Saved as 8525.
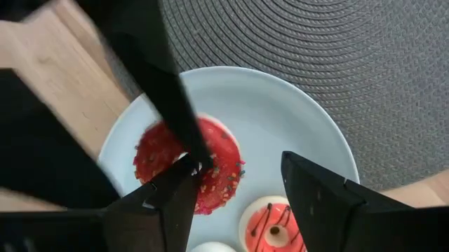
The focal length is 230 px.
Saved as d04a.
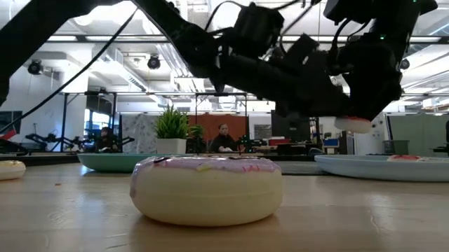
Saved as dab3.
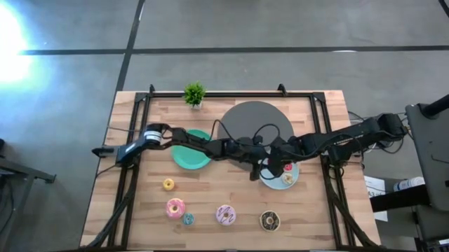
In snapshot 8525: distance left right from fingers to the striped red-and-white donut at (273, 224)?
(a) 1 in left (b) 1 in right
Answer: b
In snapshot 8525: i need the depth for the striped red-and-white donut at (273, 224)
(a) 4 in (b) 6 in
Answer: b
